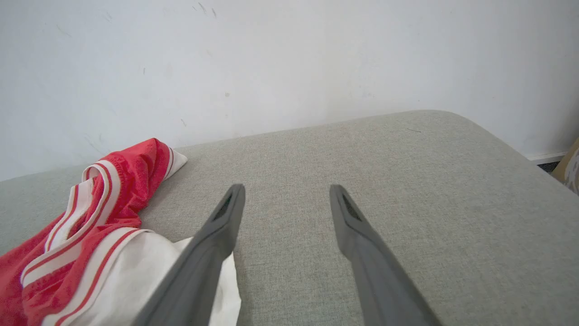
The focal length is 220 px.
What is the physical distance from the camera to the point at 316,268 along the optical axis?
0.607 feet

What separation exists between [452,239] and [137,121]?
619 mm

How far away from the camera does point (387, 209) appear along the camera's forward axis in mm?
224

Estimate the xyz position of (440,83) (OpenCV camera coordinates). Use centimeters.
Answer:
(33.7, -17.3, 47.9)

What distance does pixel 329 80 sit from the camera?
1.550 ft

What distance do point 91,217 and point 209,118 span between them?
0.347m

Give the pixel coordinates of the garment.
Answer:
(90, 217)

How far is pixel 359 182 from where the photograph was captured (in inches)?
10.19

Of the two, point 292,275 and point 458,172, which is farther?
point 458,172

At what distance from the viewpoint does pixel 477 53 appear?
1.445ft

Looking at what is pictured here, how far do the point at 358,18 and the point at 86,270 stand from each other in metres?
0.505

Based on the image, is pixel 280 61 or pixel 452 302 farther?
pixel 280 61

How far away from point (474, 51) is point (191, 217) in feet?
1.973

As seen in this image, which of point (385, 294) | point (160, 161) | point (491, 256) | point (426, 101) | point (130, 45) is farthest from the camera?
point (426, 101)

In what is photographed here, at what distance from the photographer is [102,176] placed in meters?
0.241

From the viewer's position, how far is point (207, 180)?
302 millimetres

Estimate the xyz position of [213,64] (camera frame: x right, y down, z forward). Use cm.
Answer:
(-14.7, -19.7, 44.6)

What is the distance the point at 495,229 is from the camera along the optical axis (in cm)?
19.2
